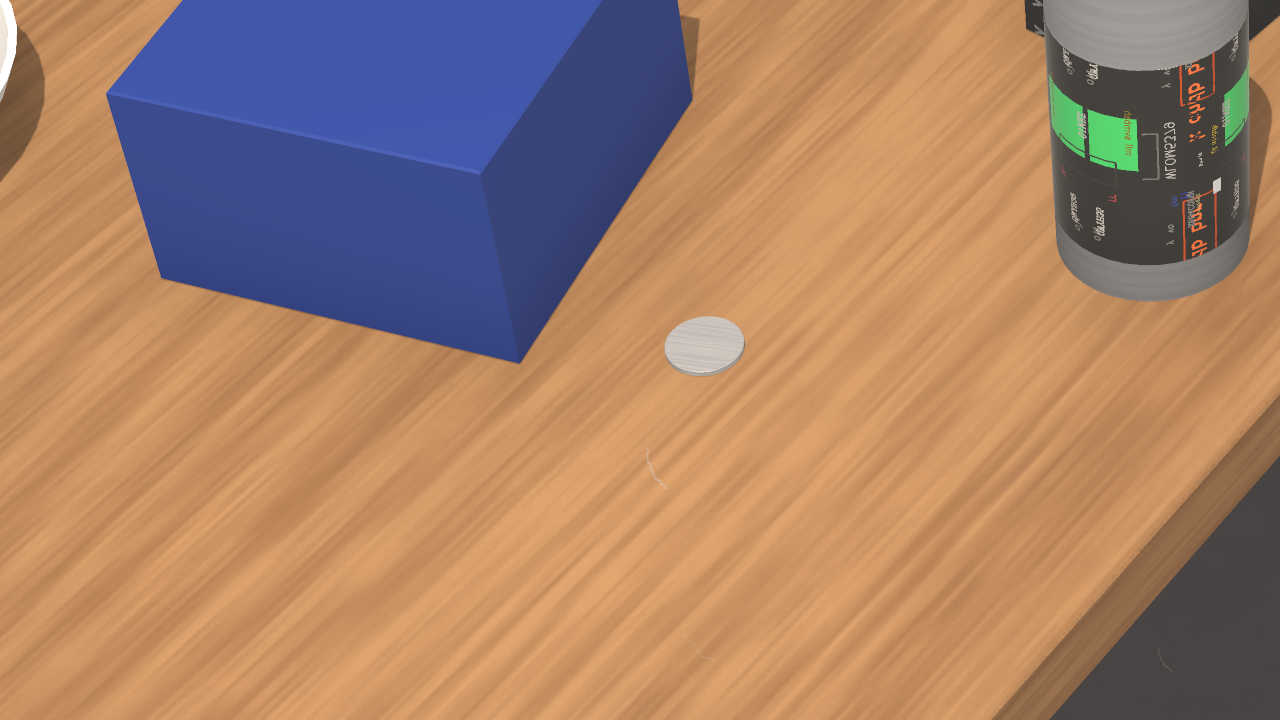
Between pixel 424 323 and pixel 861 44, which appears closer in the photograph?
pixel 424 323

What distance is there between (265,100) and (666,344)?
0.14 meters

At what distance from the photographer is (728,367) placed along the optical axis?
1.04 m

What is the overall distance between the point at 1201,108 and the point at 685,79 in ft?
0.65

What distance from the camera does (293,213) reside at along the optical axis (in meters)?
1.05

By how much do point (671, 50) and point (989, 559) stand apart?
0.22 m

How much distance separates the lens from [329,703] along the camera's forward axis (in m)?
0.97

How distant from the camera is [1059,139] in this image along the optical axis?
102.3cm

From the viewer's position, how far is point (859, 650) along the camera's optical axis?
37.75 inches

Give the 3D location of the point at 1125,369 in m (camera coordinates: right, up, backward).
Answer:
(0.143, -0.003, -1.024)

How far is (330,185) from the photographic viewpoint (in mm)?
1037

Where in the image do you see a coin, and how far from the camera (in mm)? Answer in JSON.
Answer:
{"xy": [704, 346], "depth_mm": 1050}

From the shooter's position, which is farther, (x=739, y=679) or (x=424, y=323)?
(x=424, y=323)

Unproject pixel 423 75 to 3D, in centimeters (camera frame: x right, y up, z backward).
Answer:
(-6.5, 8.5, -103.9)

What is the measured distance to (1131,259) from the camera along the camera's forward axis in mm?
1033

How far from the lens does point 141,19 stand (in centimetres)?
120.6

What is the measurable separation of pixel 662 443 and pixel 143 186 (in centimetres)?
18.6
